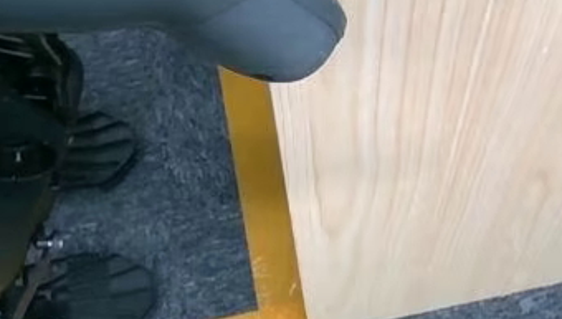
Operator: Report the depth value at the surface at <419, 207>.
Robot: 21.4 inches
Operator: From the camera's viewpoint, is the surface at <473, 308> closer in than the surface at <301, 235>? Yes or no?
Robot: No
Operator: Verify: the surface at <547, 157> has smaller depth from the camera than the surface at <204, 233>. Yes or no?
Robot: Yes
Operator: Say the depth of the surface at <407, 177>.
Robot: 19.4 inches
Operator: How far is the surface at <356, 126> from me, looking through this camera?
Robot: 16.6 inches
